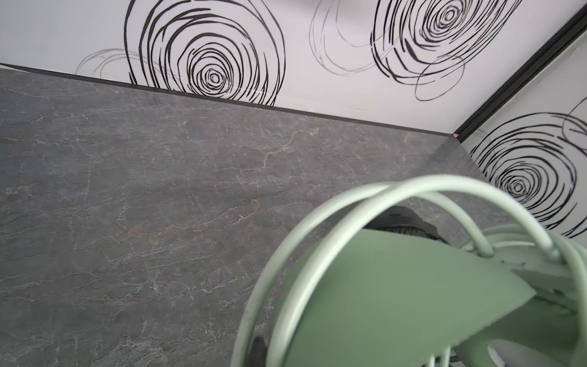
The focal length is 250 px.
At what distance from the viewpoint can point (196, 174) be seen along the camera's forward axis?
1.331ft

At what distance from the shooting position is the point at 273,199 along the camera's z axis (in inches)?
17.03

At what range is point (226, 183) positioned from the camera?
41.7 centimetres

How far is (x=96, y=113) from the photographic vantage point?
0.406 meters

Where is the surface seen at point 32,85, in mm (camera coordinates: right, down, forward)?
(-429, -150, 395)

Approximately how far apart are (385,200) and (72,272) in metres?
0.350

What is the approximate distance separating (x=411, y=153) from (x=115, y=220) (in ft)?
2.155

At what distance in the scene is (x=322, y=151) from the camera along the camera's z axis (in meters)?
0.556

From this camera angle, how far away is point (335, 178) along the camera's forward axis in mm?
522

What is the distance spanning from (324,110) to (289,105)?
96 millimetres

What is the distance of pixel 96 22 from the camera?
0.432 m

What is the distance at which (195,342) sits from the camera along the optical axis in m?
0.271

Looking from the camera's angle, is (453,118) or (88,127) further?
(453,118)

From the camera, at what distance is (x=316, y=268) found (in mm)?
71

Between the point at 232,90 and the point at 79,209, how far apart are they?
0.379m

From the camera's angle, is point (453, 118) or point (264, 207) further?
point (453, 118)

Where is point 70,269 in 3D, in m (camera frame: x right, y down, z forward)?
(-0.257, 0.093, 0.267)

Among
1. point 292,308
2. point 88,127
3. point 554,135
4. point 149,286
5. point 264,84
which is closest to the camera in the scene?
point 292,308

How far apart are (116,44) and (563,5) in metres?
0.925

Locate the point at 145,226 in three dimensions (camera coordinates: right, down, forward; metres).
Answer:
(-0.202, 0.055, 0.326)

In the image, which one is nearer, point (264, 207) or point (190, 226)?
point (190, 226)

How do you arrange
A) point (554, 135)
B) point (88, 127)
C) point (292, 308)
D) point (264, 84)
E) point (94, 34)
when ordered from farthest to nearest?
point (554, 135) → point (264, 84) → point (94, 34) → point (88, 127) → point (292, 308)

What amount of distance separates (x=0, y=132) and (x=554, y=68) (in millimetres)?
1119
